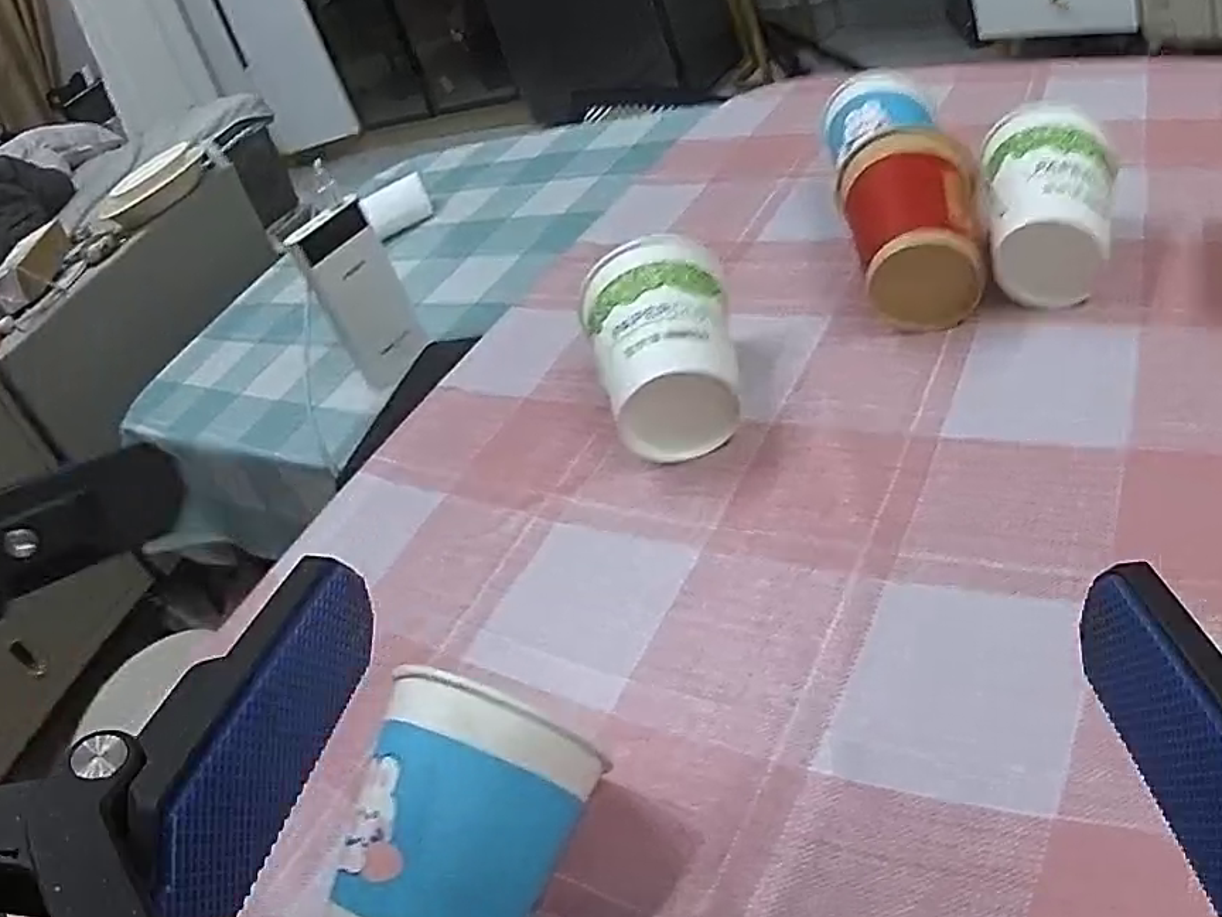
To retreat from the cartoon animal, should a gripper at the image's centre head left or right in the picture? right
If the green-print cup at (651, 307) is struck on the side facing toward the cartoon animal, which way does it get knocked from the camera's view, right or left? right
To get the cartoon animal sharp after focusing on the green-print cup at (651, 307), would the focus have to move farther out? no
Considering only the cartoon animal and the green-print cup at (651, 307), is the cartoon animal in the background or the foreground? the foreground
